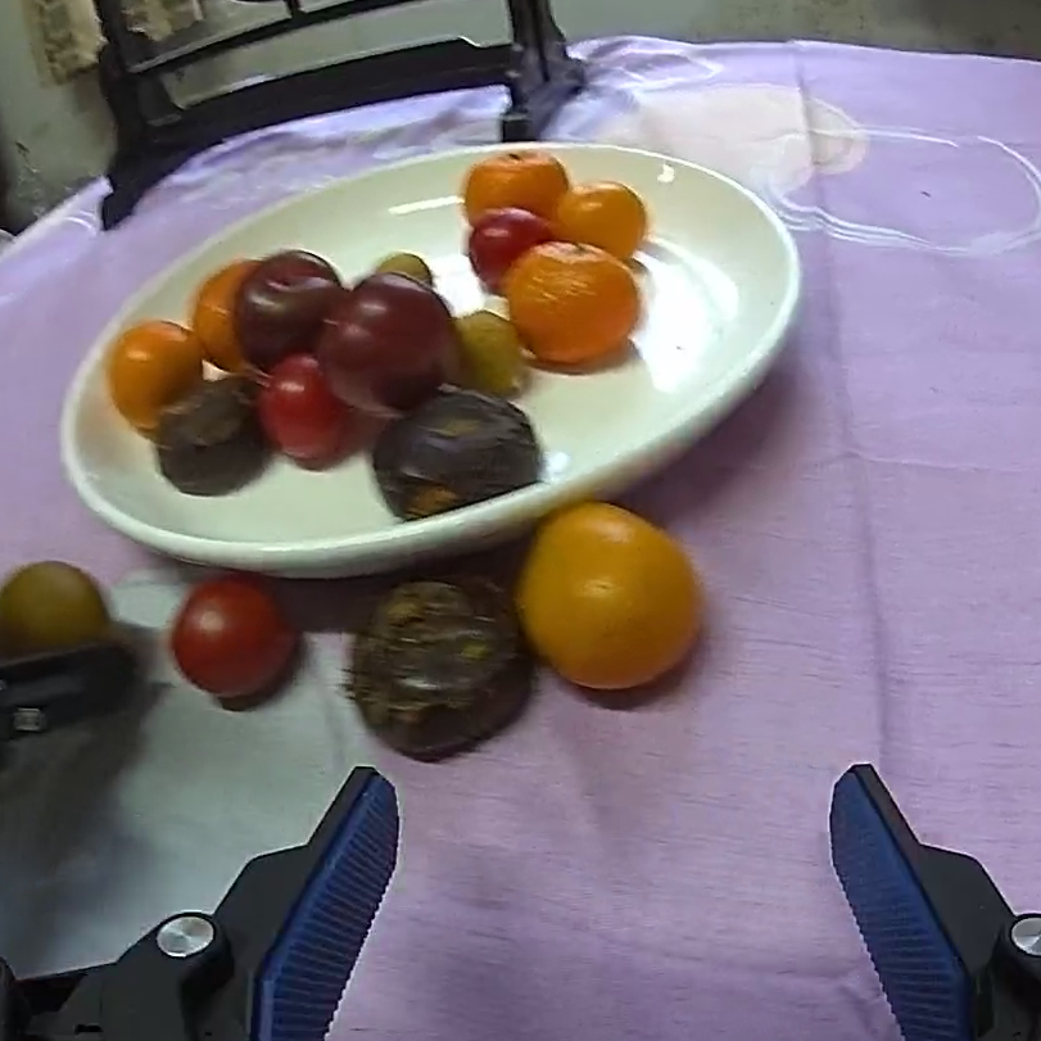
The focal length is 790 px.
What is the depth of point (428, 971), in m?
0.134
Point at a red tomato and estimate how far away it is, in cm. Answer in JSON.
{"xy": [230, 637], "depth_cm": 16.9}
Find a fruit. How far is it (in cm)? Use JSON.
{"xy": [159, 360], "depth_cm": 22.2}
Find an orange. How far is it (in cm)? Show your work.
Position in the image: (609, 597)
Opposite edges: (527, 560), (693, 643)
Apparent size = √((693 - 527)² + (643 - 560)²) = 186 px
Physical size ≈ 3.9 cm
Distance = focal length · physical size / apparent size = 790 · 3.9 / 186 = 16.6 cm
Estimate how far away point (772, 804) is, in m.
0.150
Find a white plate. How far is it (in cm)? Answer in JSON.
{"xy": [723, 261], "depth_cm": 26.6}
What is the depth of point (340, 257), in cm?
31.7
